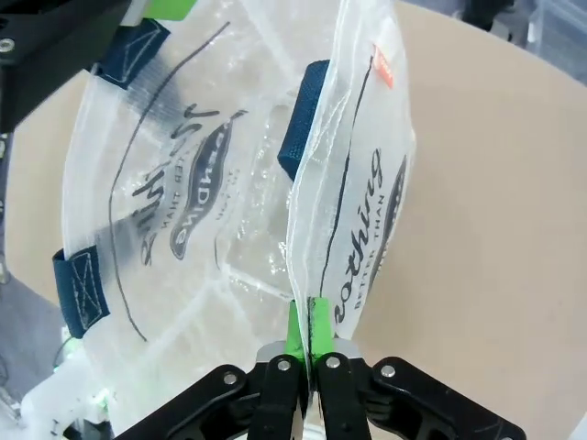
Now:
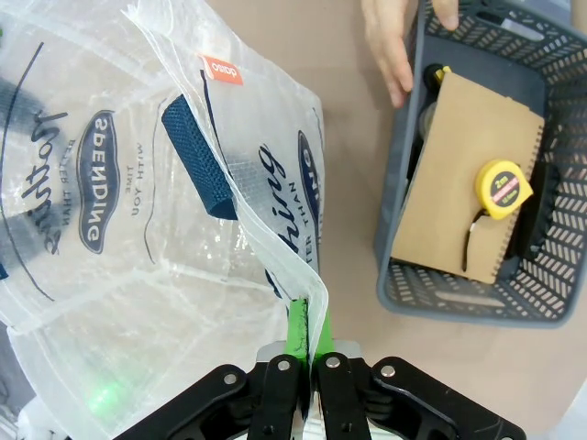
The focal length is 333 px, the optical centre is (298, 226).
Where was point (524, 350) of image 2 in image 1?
[535, 374]
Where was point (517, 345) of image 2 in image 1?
[530, 369]
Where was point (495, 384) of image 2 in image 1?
[505, 406]
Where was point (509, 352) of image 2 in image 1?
[521, 375]
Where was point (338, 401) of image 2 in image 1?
on the gripper
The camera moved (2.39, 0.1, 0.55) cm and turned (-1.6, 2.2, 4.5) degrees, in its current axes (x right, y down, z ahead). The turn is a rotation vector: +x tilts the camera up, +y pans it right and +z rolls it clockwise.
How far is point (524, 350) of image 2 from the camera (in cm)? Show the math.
Match in image 1: (535, 374)
Lens distortion: too large to triangulate
Depth by eye ≈ 37.6 cm
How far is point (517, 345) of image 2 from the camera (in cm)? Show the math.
Match in image 1: (530, 369)
Lens distortion: too large to triangulate
Depth by eye ≈ 37.6 cm
